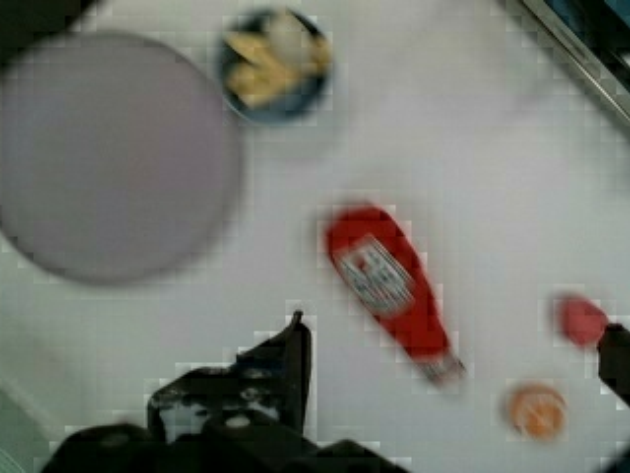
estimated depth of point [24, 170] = 21.6 inches
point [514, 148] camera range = 23.6 inches
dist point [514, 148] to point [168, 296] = 14.7 inches
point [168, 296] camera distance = 23.8 inches
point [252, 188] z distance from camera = 23.5 inches
